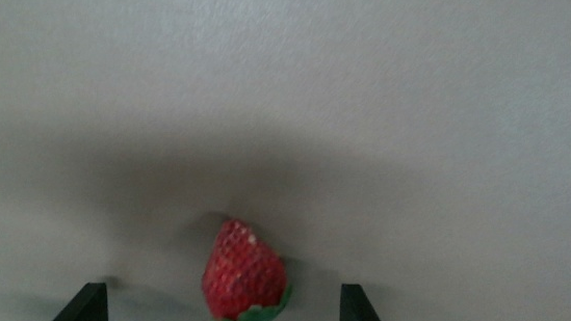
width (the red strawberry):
0.029 metres
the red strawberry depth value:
0.129 metres
